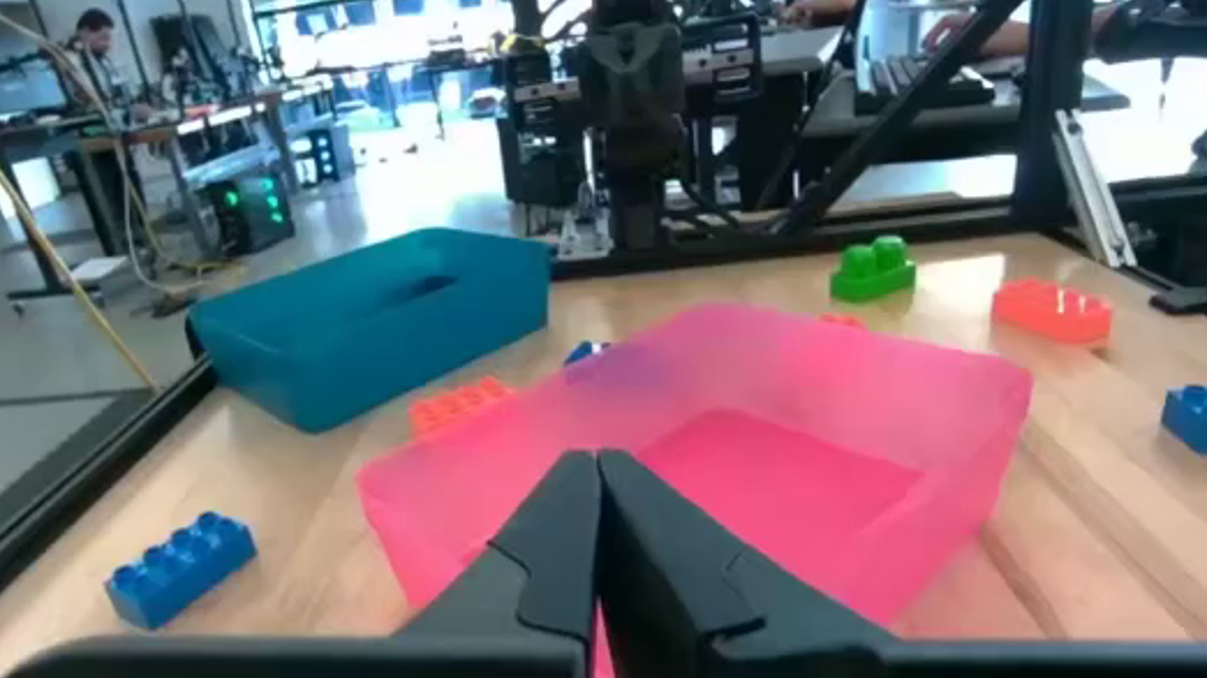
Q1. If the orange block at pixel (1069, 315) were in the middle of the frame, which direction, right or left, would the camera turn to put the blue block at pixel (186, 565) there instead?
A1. left

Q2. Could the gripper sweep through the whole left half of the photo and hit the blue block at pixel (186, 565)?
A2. yes

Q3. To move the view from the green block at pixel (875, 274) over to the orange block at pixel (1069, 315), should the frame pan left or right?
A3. right

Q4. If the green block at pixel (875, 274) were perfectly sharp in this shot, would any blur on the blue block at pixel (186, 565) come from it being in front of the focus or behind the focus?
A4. in front of the focus

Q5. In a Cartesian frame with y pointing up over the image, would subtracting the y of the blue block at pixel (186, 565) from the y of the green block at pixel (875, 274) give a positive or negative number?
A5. positive

